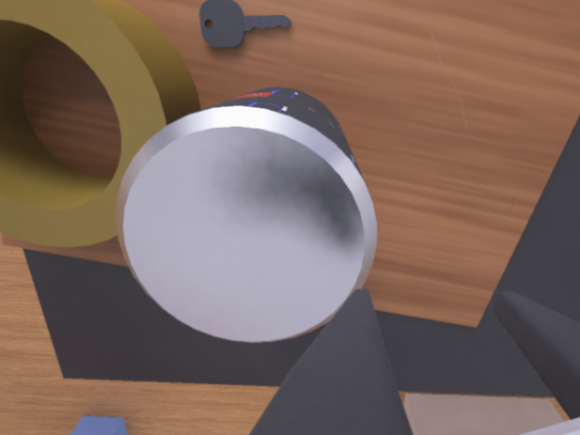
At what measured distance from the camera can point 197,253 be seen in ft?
0.327

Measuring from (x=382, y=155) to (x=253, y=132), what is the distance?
0.126 meters

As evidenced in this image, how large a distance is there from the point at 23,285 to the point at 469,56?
4.651 ft

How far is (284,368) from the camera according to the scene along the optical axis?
0.265 metres

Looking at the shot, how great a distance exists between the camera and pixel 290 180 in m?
0.090

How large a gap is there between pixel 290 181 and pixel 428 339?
0.208 metres

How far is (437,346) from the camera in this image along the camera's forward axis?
0.248m

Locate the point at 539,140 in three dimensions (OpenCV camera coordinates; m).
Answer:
(0.137, -0.042, 0.185)

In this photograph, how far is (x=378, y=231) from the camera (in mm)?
213

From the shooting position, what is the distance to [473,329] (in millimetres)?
240

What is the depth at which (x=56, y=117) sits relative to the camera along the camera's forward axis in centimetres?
20.0

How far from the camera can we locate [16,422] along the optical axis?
145.3 cm

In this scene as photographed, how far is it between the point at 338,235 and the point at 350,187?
0.54 inches

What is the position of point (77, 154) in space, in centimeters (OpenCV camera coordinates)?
(-12.0, -3.6, 20.7)
